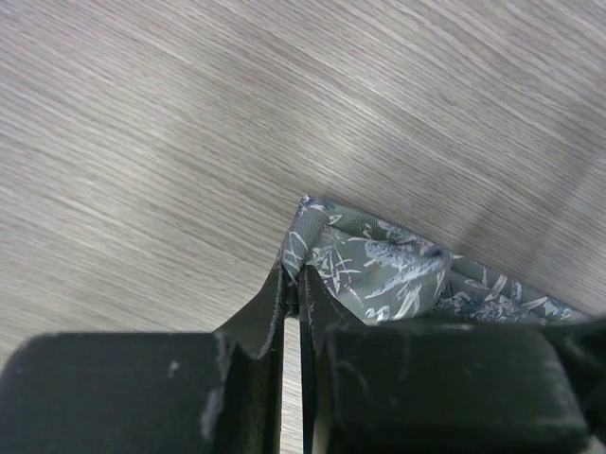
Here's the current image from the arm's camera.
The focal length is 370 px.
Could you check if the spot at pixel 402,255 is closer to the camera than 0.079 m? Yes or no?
no
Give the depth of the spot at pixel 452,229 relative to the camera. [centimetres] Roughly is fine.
19 cm
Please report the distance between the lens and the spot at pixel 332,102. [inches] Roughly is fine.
7 in
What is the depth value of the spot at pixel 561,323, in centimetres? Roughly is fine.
21 cm
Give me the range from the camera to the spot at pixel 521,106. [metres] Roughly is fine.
0.18 m
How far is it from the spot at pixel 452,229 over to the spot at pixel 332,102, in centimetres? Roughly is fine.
9 cm
